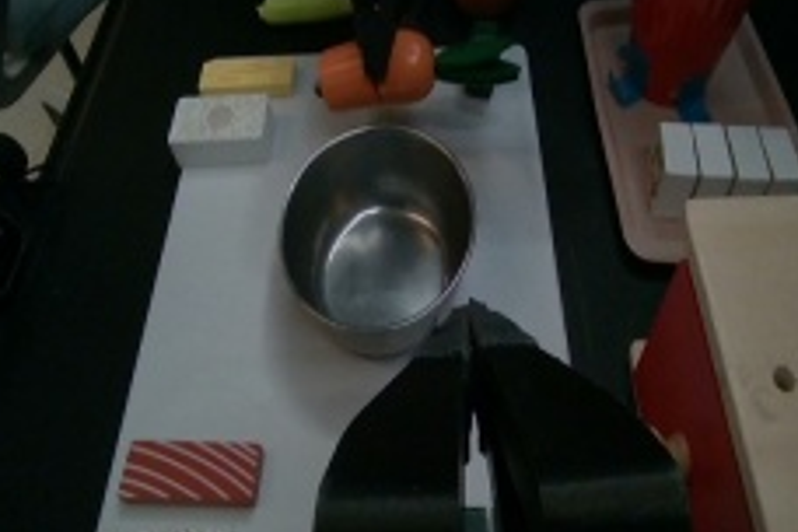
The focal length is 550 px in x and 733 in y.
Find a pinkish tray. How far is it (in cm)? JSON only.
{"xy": [743, 89], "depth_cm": 44.6}
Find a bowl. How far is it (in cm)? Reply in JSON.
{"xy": [376, 229], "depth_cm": 38.0}
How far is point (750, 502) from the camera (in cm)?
20.4
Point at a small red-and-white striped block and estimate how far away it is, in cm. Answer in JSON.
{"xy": [155, 474], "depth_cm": 29.7}
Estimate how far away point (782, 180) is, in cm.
35.5
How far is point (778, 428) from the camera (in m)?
0.209
